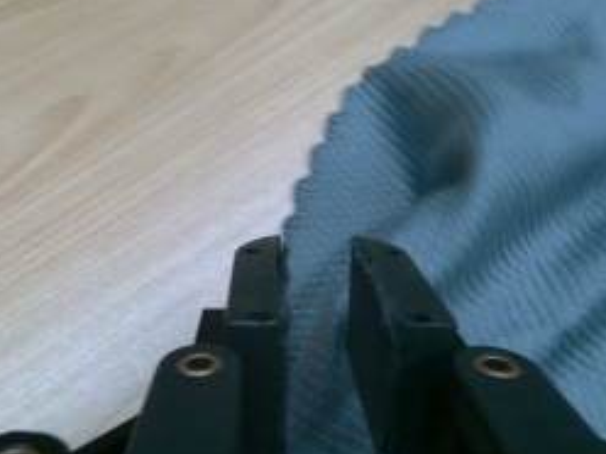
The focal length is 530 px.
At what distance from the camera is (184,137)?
172 mm

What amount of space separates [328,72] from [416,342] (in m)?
0.13

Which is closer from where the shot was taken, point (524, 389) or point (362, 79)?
point (524, 389)

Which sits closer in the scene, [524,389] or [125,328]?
[524,389]

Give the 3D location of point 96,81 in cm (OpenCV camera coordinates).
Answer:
(-7.2, -5.0, 18.1)

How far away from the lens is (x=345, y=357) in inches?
4.54

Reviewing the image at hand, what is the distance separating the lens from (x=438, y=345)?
0.08m

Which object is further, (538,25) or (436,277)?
(538,25)

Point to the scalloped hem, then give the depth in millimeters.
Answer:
[301,220], 155 millimeters

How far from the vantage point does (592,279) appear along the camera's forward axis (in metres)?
0.13

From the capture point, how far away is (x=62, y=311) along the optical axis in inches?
5.60

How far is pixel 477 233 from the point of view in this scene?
5.23 inches

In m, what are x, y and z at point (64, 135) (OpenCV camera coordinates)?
(-0.078, -0.030, 0.170)

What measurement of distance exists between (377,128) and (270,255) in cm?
8.7

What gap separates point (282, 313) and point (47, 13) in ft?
0.57

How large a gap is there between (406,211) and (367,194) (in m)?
0.01

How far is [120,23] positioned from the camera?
0.20m

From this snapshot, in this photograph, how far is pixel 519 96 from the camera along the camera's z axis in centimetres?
15.9
